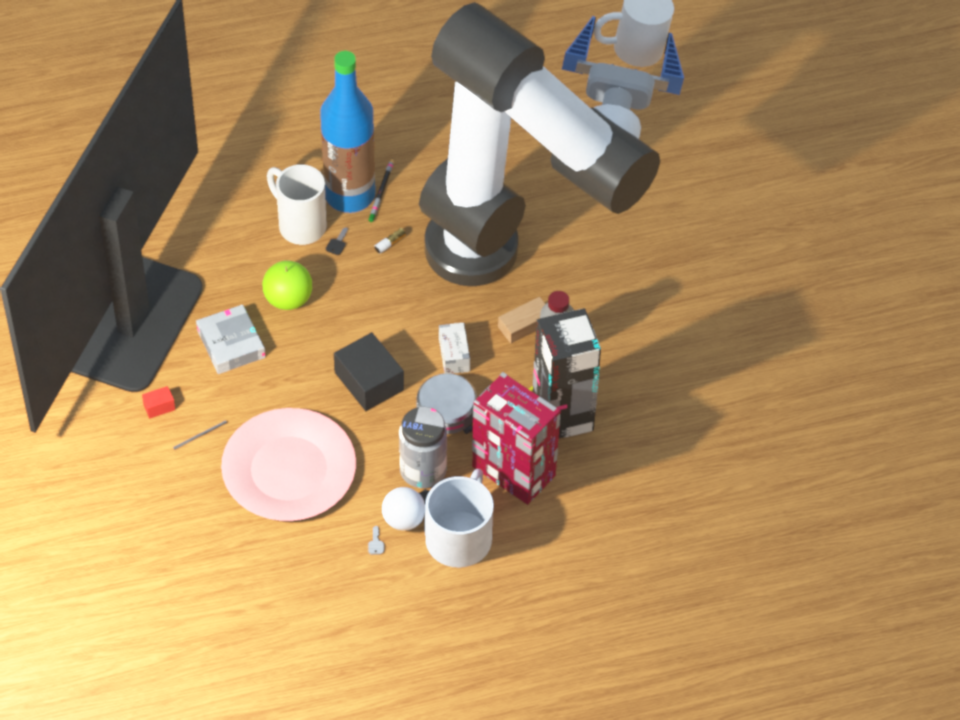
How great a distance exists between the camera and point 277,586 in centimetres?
372.2

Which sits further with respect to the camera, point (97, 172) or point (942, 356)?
point (942, 356)

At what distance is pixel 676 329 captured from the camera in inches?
156.59

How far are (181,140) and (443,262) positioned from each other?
415mm

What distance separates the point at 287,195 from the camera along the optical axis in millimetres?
4053

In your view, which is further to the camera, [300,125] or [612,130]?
[300,125]

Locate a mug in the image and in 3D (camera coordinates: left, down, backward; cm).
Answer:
(459, 520), at (2.8, 22.0, -378.2)

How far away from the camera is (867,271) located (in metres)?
4.043

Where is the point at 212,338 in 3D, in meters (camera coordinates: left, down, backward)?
(0.380, -0.031, -3.923)

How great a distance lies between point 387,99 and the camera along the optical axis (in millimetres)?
4217

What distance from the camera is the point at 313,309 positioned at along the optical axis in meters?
3.988

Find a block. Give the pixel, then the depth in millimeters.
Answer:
(158, 402), 3857 millimeters

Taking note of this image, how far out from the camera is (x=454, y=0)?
14.225 ft

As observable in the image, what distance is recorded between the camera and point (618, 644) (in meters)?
3.679

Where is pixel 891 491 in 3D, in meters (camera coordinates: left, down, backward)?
(-0.570, 0.182, -3.825)

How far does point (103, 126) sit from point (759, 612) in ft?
3.572

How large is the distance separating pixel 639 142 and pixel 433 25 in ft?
1.982

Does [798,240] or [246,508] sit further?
[798,240]

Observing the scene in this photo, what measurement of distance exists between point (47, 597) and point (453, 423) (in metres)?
0.606
